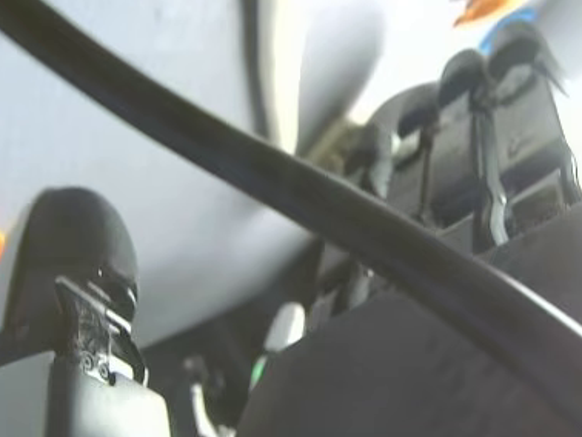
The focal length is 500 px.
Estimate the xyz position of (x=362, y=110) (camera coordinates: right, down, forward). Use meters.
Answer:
(0.065, -0.099, 0.444)

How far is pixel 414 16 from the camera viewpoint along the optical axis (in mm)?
340

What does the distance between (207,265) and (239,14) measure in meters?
0.414

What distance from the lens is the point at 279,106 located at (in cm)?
32.3

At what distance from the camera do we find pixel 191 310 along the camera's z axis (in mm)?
806

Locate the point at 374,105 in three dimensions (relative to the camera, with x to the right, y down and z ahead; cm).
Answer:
(7.7, -10.5, 45.2)

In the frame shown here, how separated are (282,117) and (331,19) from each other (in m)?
0.074

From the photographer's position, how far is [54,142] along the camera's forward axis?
269 mm

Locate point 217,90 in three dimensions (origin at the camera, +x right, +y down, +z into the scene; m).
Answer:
(-0.043, -0.077, 0.304)

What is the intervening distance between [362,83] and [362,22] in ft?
0.275

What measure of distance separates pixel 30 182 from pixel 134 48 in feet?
0.342

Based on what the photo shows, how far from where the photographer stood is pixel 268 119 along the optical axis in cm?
36.1

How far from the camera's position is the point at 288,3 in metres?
0.232

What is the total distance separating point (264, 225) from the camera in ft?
2.028

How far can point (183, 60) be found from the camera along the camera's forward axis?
0.262 m

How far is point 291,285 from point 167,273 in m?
0.451

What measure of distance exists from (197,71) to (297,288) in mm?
751

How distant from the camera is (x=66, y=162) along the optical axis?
290 millimetres
